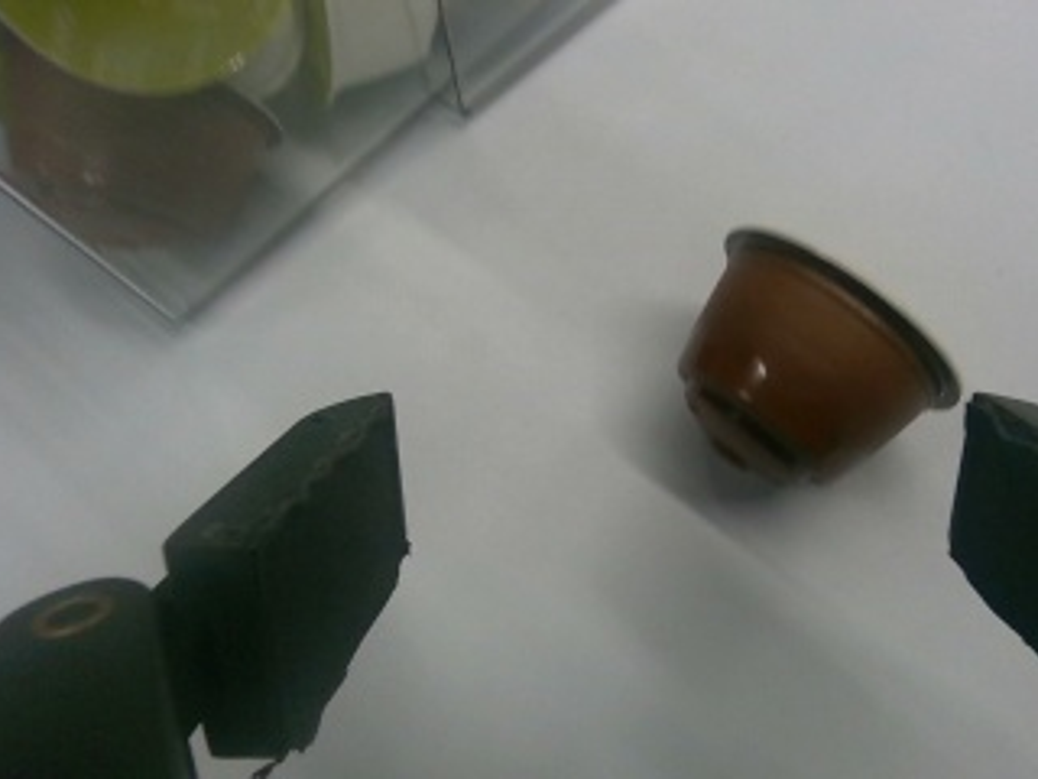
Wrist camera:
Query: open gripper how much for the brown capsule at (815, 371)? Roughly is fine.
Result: 40 mm
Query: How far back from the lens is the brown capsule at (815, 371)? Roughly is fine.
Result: 117 mm
